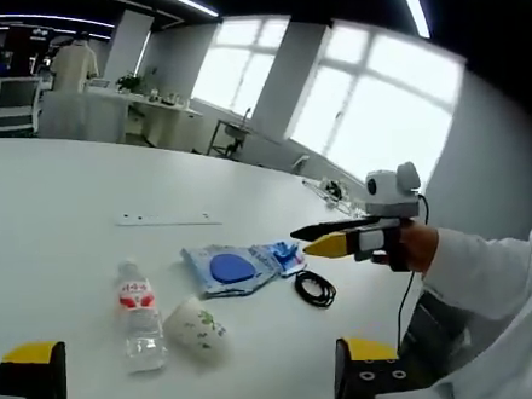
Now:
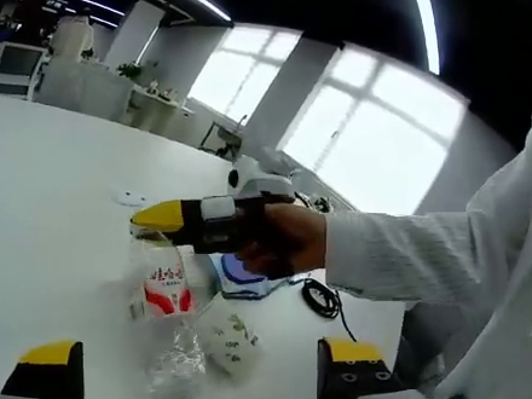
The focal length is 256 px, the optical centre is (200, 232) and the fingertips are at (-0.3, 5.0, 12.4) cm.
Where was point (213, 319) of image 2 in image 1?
[184, 316]
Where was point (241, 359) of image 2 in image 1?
[211, 348]
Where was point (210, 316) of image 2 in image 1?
[182, 313]
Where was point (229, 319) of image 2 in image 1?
[198, 315]
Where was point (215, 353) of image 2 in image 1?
[189, 343]
